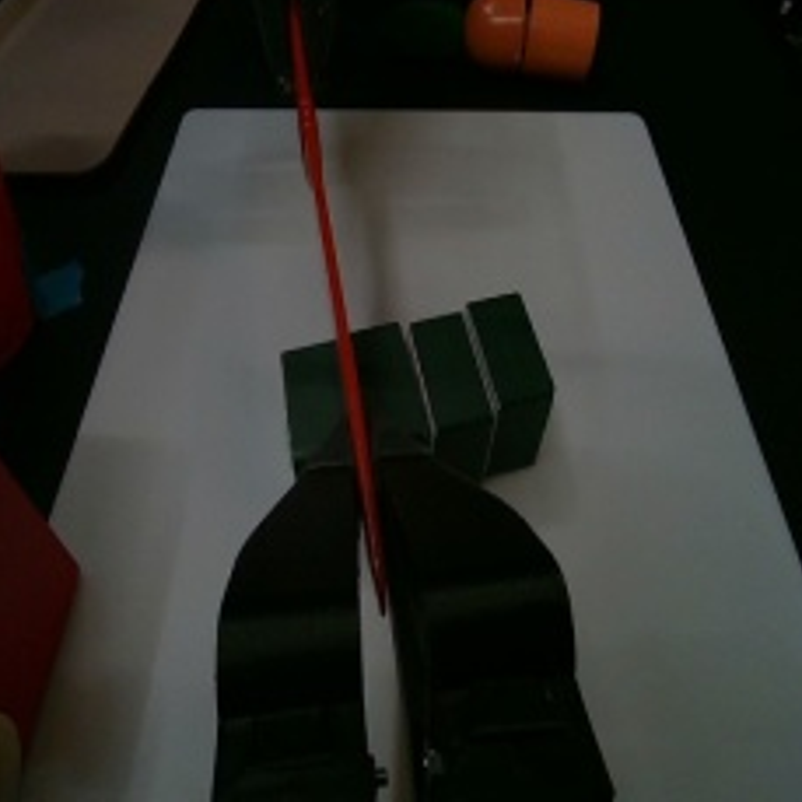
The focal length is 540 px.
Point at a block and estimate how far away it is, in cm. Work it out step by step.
Pixel: (457, 401)
Endpoints: (428, 403), (483, 392)
Apparent size = sqrt((483 - 428)^2 + (403 - 392)^2) = 56 px
True size ≈ 1.8 cm
Distance from the camera = focal length * true size / apparent size = 540 * 1.8 / 56 = 17.4 cm
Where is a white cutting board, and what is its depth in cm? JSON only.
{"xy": [653, 499], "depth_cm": 18.3}
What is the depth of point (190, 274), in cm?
24.2
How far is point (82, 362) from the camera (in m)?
0.223
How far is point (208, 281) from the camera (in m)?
0.240
